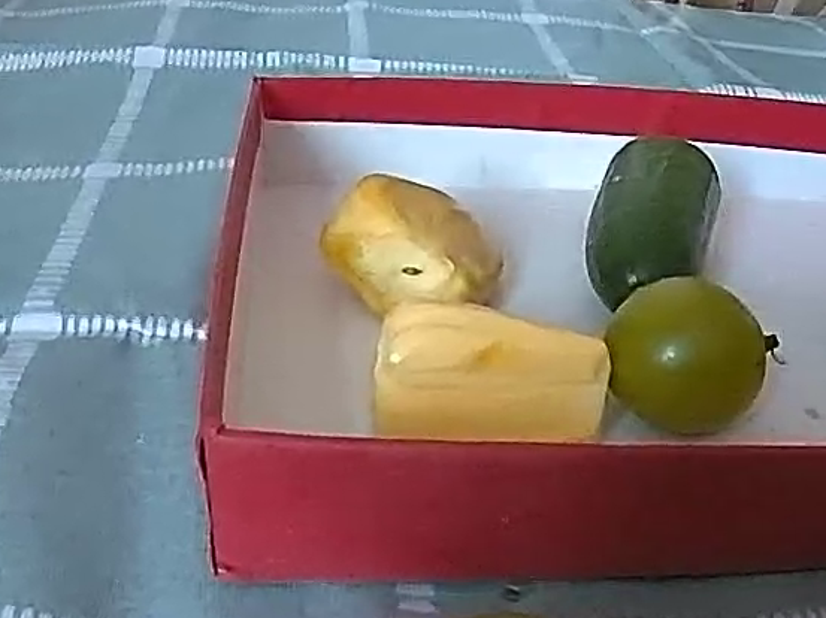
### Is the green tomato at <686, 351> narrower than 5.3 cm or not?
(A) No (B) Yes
B

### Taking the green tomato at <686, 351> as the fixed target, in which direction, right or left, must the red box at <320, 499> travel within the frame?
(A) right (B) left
A

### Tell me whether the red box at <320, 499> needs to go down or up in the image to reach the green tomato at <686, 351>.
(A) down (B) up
B

